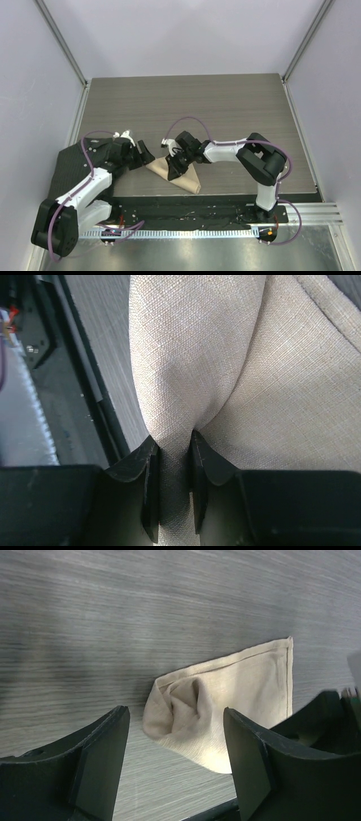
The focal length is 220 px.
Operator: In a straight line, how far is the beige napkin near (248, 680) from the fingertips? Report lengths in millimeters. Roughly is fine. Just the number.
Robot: 121
